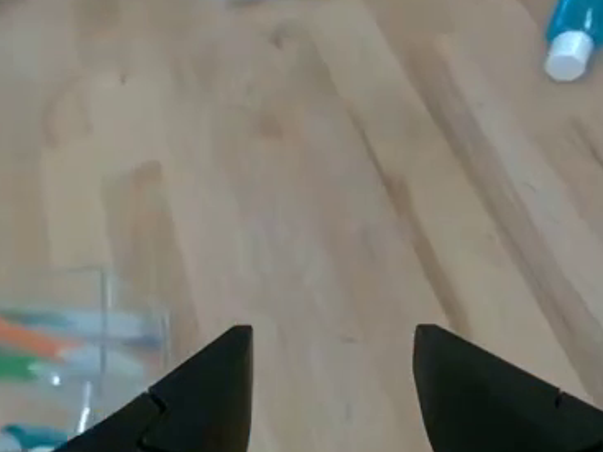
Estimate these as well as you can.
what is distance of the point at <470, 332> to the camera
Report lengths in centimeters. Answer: 28.7
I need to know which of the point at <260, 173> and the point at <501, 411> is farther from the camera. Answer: point at <260, 173>
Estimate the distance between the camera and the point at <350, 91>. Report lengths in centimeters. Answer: 37.7
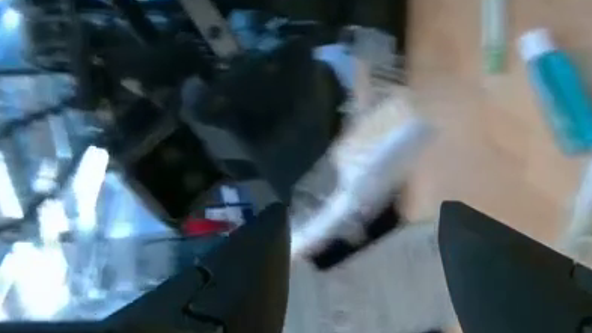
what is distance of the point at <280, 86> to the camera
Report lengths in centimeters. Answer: 19.4
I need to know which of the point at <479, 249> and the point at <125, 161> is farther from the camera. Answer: point at <125, 161>
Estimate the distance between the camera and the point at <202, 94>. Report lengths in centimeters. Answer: 19.4
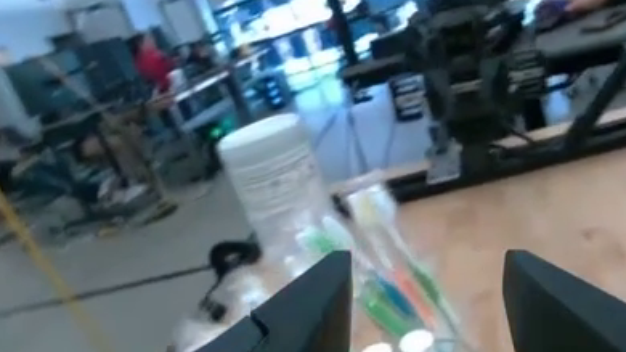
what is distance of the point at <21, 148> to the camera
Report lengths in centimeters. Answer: 477.4
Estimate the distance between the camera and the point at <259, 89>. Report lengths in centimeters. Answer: 515.9
